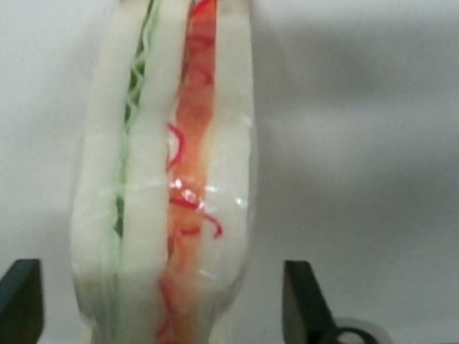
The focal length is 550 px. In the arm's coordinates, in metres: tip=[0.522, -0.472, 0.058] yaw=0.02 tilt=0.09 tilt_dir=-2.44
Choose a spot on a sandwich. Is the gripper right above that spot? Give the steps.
Sandwich: pixel (163, 223)
Where the gripper would land: (165, 278)
Gap right in the image: about 0.005 m
Gap up in the image: about 0.032 m
Image right, in the arm's axes = (cos(yaw), sin(yaw)) = (cos(0.02), sin(0.02)) = (1.000, 0.020)
Image up, in the arm's axes = (-sin(yaw), cos(yaw)) = (-0.020, 1.000)
Move = gap right * image right + gap up * image up = 0.005 * (1.000, 0.020) + 0.032 * (-0.020, 1.000) = (0.004, 0.032) m
New position = tip + move = (0.522, -0.472) + (0.004, 0.032) = (0.526, -0.440) m
Distance to move = sqrt(0.004^2 + 0.032^2) = 0.032 m
Lined up (within 0.02 m)? 0.032 >= 0.02, so no
